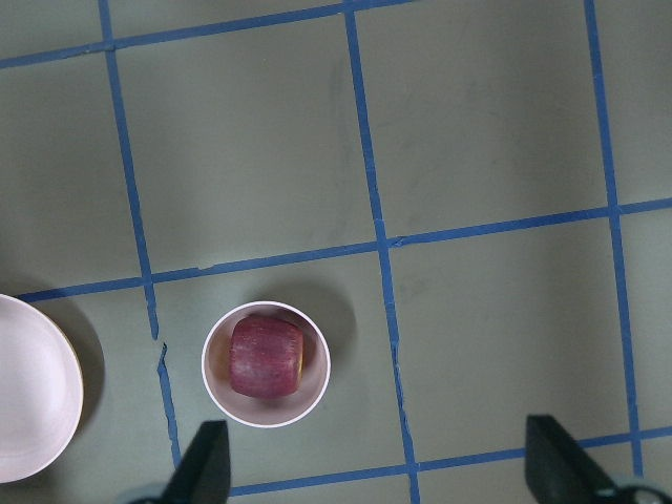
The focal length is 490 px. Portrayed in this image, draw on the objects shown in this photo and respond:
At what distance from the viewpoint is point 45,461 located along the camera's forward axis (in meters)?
0.491

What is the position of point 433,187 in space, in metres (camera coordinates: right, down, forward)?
(0.096, -0.067, 0.492)

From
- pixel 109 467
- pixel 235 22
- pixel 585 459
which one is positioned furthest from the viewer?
pixel 109 467

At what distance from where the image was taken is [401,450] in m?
0.513

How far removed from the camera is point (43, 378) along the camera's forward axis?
0.506 metres

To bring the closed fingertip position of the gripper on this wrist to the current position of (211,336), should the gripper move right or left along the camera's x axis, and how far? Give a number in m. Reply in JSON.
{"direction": "left", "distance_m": 0.130}

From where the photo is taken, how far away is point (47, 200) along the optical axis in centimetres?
49.6

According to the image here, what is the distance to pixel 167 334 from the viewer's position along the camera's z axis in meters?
0.506

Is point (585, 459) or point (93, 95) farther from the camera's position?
point (93, 95)

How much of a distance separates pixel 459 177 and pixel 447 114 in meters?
0.064

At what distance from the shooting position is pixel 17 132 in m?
0.492

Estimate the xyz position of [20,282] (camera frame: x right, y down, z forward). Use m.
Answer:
(-0.328, 0.030, 0.503)

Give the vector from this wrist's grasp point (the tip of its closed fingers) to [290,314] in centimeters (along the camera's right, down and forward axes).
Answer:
(-6.0, 0.4, 33.9)

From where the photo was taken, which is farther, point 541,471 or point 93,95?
point 93,95

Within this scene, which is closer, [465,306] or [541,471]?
[541,471]

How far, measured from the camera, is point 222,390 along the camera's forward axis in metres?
0.475

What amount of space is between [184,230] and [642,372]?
1.623 feet

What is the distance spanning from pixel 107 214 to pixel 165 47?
17.7 centimetres

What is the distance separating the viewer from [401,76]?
484 millimetres

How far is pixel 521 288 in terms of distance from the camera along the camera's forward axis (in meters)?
0.498

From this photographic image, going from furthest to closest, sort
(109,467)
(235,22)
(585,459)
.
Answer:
(109,467)
(235,22)
(585,459)

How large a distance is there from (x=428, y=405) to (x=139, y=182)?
1.235 feet

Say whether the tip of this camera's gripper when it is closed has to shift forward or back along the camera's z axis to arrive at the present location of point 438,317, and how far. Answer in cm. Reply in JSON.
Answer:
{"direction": "forward", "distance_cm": 34.1}

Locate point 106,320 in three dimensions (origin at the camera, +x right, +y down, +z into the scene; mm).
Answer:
(-239, 70, 505)

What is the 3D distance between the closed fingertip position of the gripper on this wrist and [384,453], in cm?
38.7

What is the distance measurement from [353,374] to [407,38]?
344 millimetres

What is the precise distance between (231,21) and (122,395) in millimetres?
398
